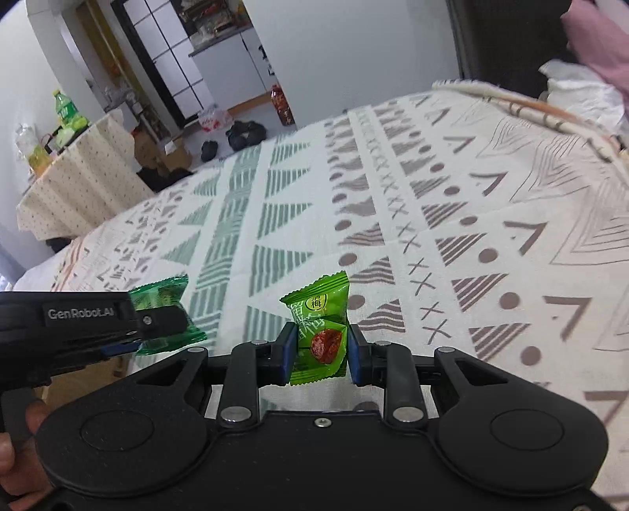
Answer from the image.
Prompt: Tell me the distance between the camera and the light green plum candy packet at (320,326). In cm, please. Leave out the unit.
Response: 13.2

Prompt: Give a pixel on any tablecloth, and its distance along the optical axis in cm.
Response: (433,219), 26.4 centimetres

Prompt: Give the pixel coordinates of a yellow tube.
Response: can't see any yellow tube

